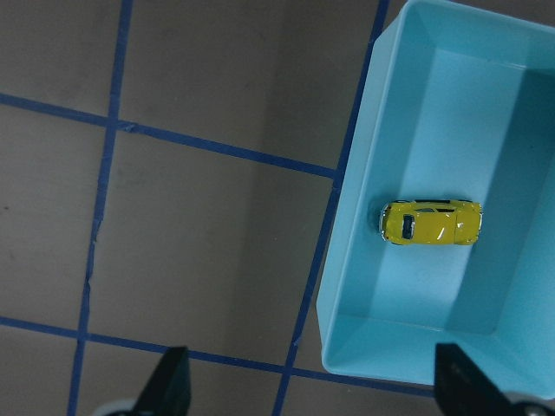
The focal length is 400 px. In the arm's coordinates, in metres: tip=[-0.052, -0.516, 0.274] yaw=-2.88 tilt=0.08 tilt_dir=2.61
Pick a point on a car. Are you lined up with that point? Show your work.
Car: at (421, 221)
Spot straight below the gripper: (275, 217)
Gap right in the image ≈ 0.145 m
Gap up in the image ≈ -0.003 m
Image right, in the arm's axes = (cos(yaw), sin(yaw)) = (cos(-2.88), sin(-2.88)) = (-0.966, -0.259)
Image up, in the arm's axes = (-sin(yaw), cos(yaw)) = (0.259, -0.966)
Move = gap right × image right + gap up × image up = 0.145 × (-0.966, -0.259) + (-0.003) × (0.259, -0.966) = (-0.141, -0.035) m
Goal = tip + move = (-0.052, -0.516) + (-0.141, -0.035) = (-0.193, -0.551) m
Length of the move = √((-0.141)² + (-0.035)²) = 0.145 m
Lined up (within 0.02 m)? 0.145 ≥ 0.02, so no
